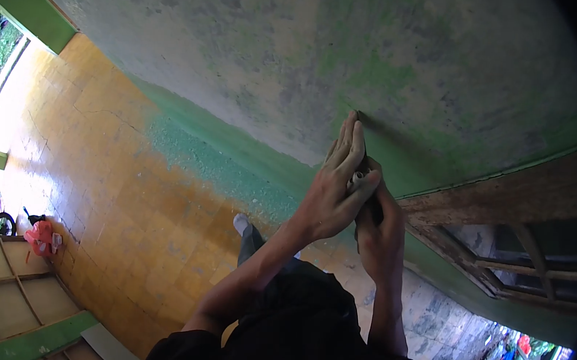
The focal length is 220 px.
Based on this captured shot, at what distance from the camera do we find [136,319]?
3.908 feet

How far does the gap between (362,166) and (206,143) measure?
1.44m

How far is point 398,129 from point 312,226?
173 mm

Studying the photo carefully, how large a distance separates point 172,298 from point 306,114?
1591mm

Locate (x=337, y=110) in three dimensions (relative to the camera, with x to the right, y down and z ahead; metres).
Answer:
(0.074, -0.105, 0.320)

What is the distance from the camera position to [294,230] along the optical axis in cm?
28.6

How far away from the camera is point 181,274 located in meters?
1.35

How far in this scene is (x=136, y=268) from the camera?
1.31 metres

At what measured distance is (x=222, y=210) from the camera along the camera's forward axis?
144.4cm

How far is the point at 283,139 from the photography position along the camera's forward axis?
1.894 feet

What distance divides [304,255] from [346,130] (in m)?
1.18

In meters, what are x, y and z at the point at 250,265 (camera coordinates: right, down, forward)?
(-0.054, 0.124, 0.304)

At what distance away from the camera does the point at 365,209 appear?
0.869 ft

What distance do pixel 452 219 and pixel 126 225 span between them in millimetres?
1884

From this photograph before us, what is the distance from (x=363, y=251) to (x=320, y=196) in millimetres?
87

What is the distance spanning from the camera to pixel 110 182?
4.496ft

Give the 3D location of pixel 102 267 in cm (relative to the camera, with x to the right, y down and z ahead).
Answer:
(-151.0, 71.2, 125.4)

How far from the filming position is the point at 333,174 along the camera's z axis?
0.27 metres
